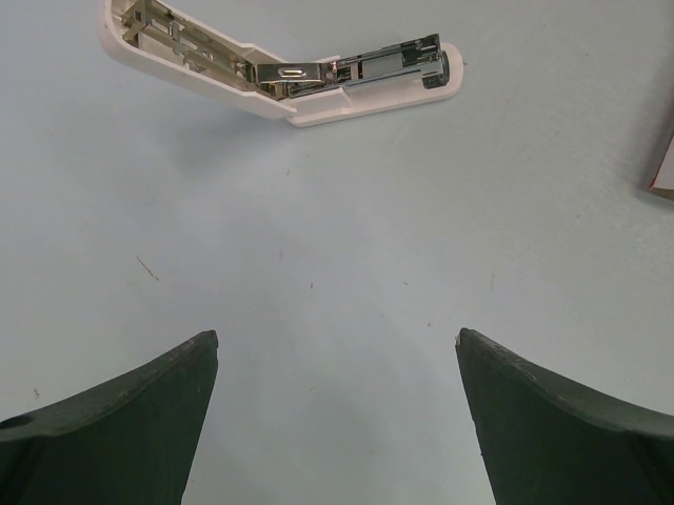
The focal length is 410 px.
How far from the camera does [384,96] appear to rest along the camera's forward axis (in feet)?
0.752

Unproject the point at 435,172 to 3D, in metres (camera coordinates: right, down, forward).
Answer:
(0.053, -0.046, 0.228)

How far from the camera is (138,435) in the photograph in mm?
89

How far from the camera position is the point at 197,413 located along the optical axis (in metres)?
0.125

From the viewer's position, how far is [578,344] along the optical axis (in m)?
0.205

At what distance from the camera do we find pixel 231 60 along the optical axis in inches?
8.13

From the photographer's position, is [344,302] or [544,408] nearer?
[544,408]

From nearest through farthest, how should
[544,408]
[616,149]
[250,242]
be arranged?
[544,408] → [616,149] → [250,242]

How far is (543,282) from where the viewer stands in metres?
0.211

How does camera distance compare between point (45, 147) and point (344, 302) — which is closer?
point (344, 302)

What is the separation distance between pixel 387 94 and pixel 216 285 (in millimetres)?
160

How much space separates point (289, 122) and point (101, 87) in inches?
6.27

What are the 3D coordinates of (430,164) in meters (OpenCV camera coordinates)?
(0.050, -0.051, 0.229)

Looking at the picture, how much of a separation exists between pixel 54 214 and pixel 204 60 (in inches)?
8.30

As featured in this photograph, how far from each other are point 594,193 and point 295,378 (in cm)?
19.4

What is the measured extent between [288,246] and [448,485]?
164 mm

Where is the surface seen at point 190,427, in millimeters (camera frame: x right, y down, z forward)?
(-44, 50, 119)

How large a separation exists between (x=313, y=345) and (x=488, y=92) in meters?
0.174

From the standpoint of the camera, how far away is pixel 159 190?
28.7 centimetres

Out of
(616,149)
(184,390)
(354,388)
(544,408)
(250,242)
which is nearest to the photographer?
(544,408)

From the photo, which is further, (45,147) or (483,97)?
(45,147)

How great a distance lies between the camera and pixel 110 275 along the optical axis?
11.81 inches

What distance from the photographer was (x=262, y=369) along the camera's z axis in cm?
26.0
